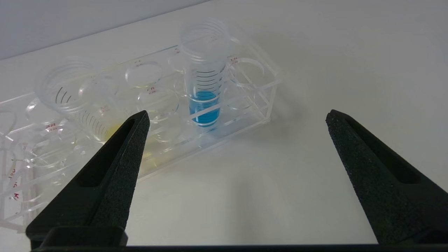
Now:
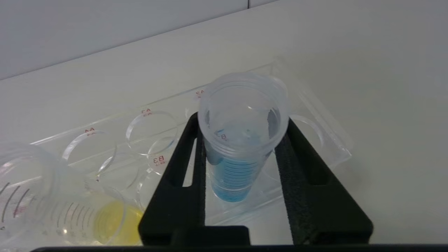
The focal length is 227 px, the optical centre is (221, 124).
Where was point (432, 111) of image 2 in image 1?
[353, 69]
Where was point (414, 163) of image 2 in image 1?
[339, 103]
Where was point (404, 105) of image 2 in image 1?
[334, 66]
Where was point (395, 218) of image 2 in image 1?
[325, 138]
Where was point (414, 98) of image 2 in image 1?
[342, 61]
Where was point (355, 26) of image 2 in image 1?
[301, 11]
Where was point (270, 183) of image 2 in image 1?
[235, 122]
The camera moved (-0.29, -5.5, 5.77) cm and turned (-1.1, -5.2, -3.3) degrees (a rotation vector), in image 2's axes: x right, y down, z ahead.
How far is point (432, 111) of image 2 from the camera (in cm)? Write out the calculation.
Match in image 1: (353, 69)
Lens distortion: small
Without the rotation = (353, 69) rotated by (1.1, 5.2, 3.3) degrees = (386, 70)
Parallax in x = 386 - 432 = -46 px
Pixels from centre = 386 - 221 = 165 px
Depth = (focal length * move right - pixels from centre * move ahead) / parallax = (227 * (-0.29) - 165 * 5.77) / (-46) = (-65.83 - 952.05) / (-46) = -1017.88 / (-46) = 22.1 cm
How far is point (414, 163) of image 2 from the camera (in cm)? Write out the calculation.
Match in image 1: (339, 103)
Lens distortion: small
Without the rotation = (339, 103) rotated by (1.1, 5.2, 3.3) degrees = (368, 105)
Parallax in y = 105 - 163 = -58 px
Pixels from centre = 105 - 124 = -19 px
Depth = (focal length * move down - pixels from centre * move ahead) / parallax = (227 * (-5.5) - (-19) * 5.77) / (-58) = (-1248.5 - (-109.63)) / (-58) = -1138.87 / (-58) = 19.6 cm
